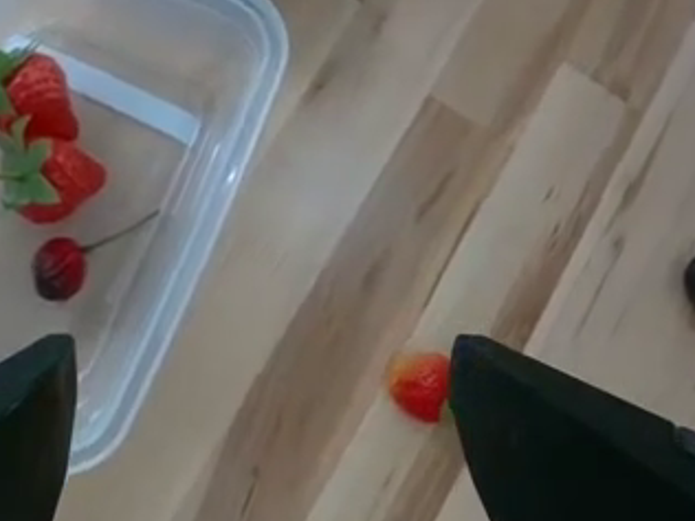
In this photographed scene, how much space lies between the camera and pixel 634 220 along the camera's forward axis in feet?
1.097

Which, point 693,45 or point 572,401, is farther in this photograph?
point 693,45

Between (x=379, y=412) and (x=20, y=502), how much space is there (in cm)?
21.9

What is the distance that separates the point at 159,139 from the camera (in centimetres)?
27.5

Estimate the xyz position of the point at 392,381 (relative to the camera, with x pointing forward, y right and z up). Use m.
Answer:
(0.286, 0.016, -0.047)

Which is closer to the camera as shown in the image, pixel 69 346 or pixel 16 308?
pixel 69 346

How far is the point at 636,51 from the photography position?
34.8cm

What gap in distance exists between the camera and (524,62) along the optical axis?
1.083ft

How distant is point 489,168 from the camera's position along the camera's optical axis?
318mm

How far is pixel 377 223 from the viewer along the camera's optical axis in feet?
0.979

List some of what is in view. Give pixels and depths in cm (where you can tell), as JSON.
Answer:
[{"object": "clear tupperware", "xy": [23, 223]}, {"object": "dark cherry", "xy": [56, 269], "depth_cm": 24.5}]

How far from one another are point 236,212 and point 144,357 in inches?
3.38

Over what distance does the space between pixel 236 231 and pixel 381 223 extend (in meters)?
0.060

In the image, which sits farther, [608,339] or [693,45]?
[693,45]

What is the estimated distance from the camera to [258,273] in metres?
0.281

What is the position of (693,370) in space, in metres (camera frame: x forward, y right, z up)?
(0.332, 0.143, -0.046)

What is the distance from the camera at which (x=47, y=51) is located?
0.266 m

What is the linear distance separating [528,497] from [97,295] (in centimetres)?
20.4
